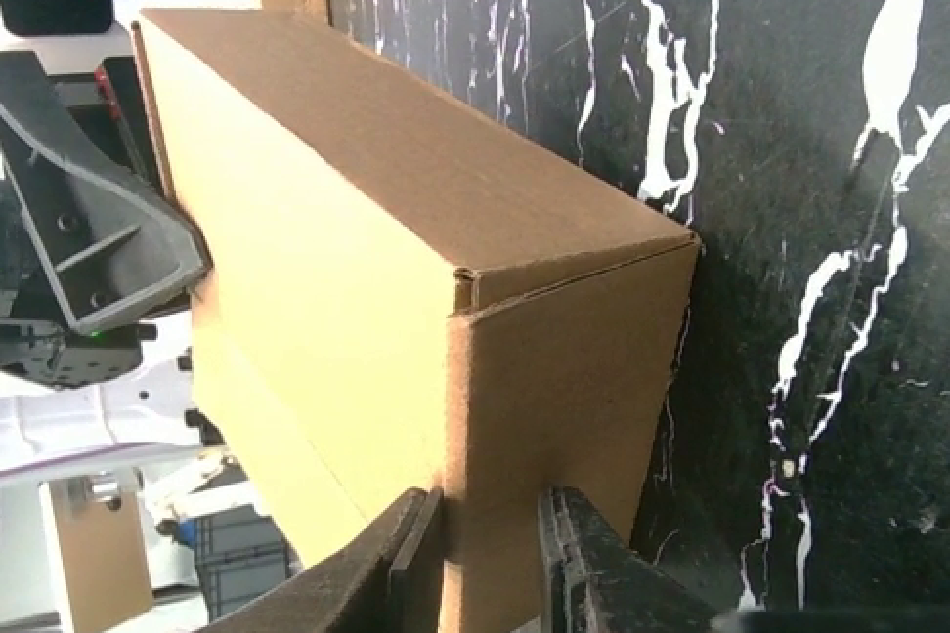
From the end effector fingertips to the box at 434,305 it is 4 cm.
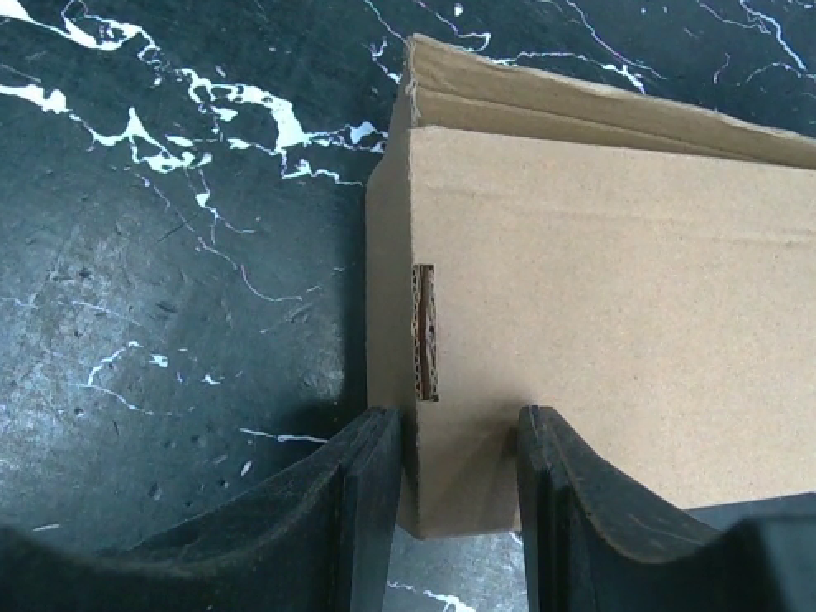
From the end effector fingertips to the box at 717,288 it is 8 cm.
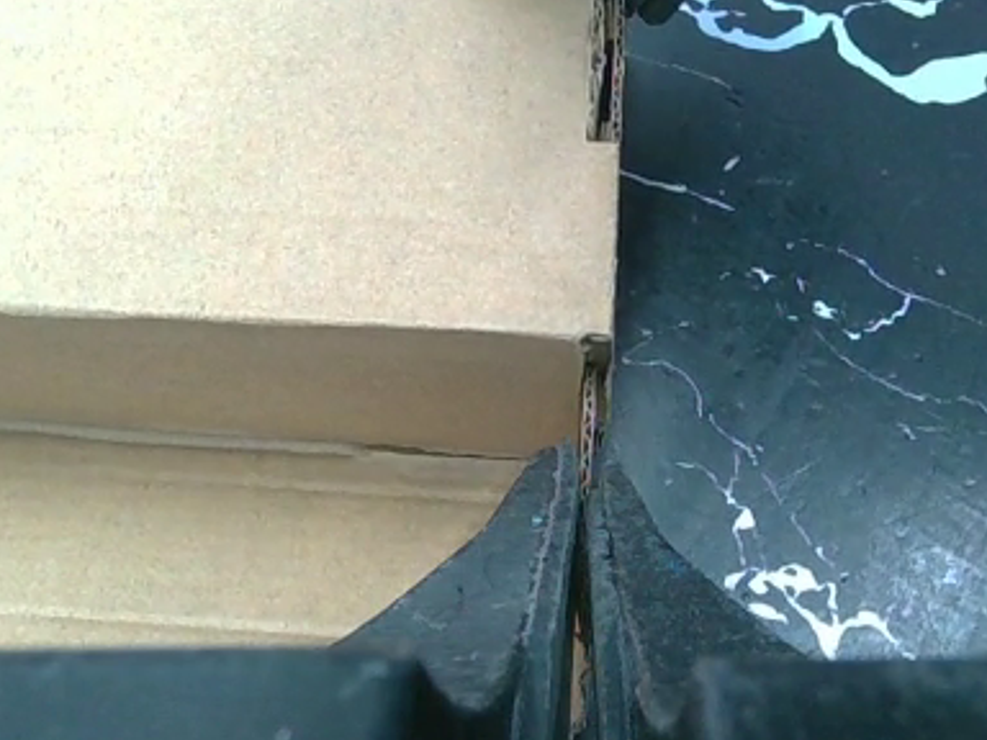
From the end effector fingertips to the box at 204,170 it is 7 cm.
